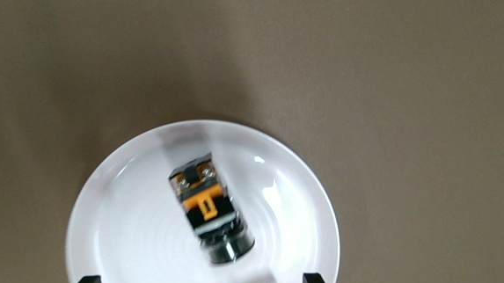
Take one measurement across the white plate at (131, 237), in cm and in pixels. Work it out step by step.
True size ≈ 18.3 cm
Edge pixels: (69, 280), (324, 191)
Size in pixels = √((324 − 69)² + (280 − 191)²) = 270 px
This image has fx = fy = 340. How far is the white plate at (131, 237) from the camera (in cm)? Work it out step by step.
Depth = focal length × true size ÷ size in pixels = 340 × 18.3 ÷ 270 = 23.0 cm
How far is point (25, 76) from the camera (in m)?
0.22
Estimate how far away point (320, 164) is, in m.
0.24
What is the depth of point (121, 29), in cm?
22.0
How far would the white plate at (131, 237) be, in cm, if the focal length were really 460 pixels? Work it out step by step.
Depth = focal length × true size ÷ size in pixels = 460 × 18.3 ÷ 270 = 31.2 cm
